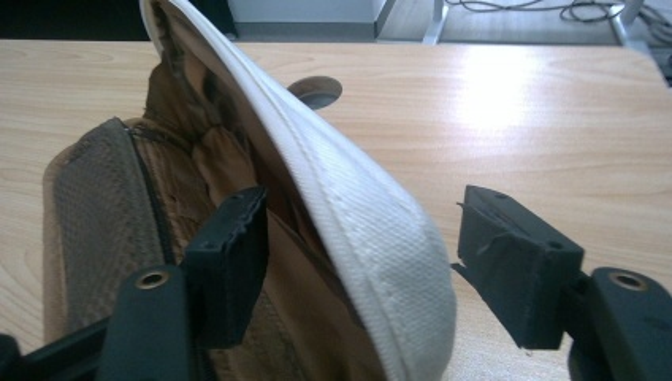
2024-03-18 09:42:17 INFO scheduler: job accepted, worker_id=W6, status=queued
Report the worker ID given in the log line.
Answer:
W6
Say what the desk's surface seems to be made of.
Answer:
Wood or wood-look laminate
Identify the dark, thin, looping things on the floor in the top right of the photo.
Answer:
They look like cables.
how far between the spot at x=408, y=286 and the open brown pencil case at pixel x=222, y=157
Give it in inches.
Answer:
7.5 inches
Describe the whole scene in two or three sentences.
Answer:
An open fabric case with a brown lining and a pale flap stands on a light desk, between the two black jaws of a gripper. The desk has a round hole in its top and a bright patch of reflected light. Behind it, some dark cables and metal legs can be seen on the floor.
